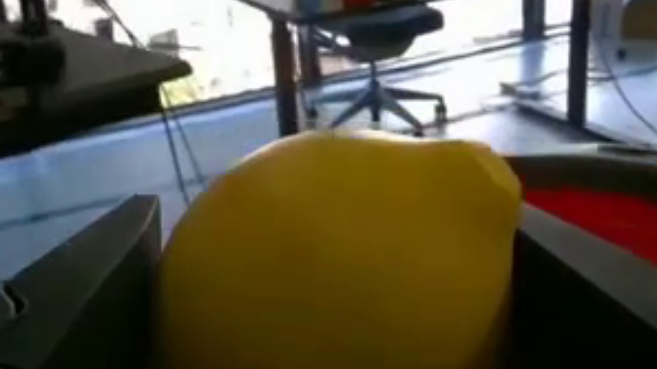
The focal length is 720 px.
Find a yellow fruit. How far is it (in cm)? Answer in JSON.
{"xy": [339, 259], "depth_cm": 7.8}
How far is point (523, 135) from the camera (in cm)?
304.6
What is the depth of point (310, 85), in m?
3.712
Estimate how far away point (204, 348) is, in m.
0.080
